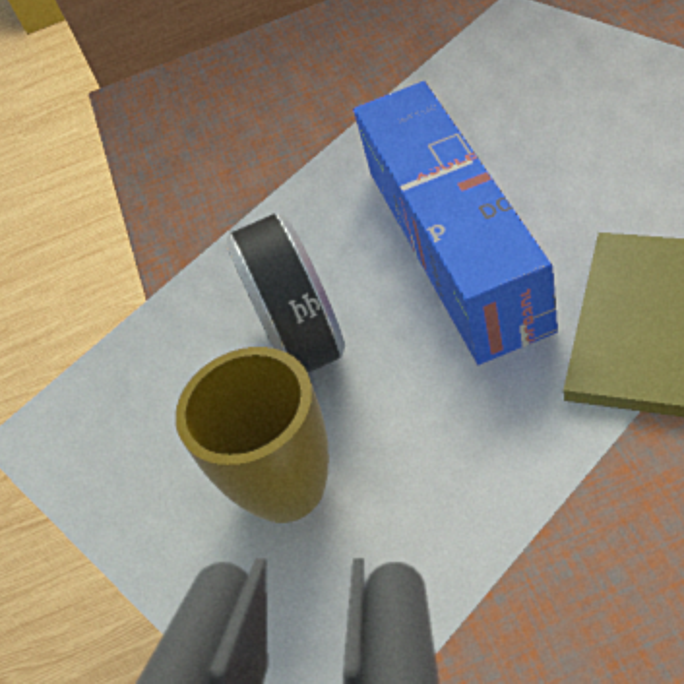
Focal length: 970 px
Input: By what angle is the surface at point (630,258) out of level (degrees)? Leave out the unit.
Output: 0
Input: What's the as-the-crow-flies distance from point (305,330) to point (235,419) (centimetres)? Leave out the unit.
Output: 5.6
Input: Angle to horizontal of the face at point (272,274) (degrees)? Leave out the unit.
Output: 26
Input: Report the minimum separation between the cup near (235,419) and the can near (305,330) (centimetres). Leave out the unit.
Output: 1.8
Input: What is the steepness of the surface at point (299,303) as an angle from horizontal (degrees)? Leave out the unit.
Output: 52
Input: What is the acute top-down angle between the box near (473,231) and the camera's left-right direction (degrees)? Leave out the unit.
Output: 71
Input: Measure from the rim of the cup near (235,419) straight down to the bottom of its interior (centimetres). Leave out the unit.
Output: 7.4
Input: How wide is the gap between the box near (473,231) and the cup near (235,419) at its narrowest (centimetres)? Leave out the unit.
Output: 8.8
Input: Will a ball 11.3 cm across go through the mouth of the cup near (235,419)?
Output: nope
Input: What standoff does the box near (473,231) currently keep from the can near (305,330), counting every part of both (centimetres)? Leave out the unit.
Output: 6.1
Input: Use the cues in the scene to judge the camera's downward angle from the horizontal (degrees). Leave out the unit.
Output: 50
